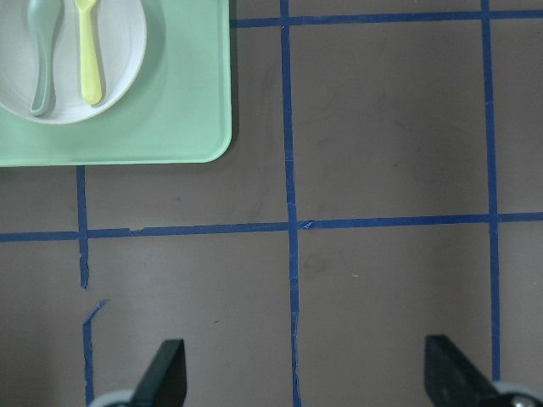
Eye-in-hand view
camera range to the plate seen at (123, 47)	45.2 centimetres.
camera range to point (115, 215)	46.3 centimetres.
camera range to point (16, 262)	46.3 centimetres.
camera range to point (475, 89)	46.6 centimetres.
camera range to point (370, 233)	47.0 centimetres.
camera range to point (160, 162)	44.9 centimetres.
